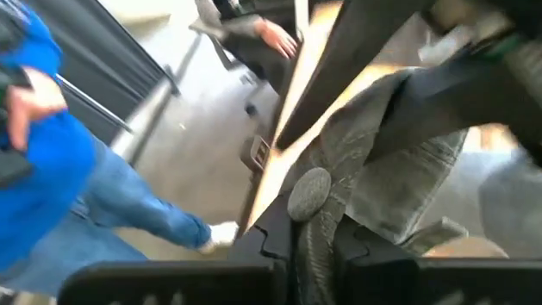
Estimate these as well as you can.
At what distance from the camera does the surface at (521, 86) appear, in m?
0.079 m.
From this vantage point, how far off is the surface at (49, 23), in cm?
162.1 cm.
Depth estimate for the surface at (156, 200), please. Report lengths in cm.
102.9 cm.
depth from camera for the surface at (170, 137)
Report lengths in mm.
1993 mm.
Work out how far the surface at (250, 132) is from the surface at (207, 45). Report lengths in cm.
117.1 cm.
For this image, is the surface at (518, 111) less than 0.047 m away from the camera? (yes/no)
No.
